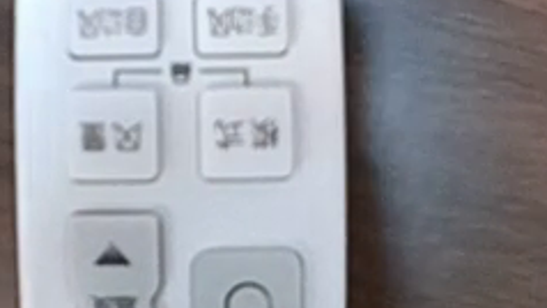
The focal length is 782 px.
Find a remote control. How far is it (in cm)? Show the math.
Location: (180, 182)
Opposite edges: (17, 166), (345, 159)
Size in the image = sqrt((345 - 17)**2 + (166 - 159)**2) = 328 px
Physical size ~ 3.5 cm
Distance from the camera = focal length * physical size / size in the image = 782 * 3.5 / 328 = 8.3 cm
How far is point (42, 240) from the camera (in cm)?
8.0
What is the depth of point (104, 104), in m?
0.08
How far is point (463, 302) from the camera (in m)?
0.10
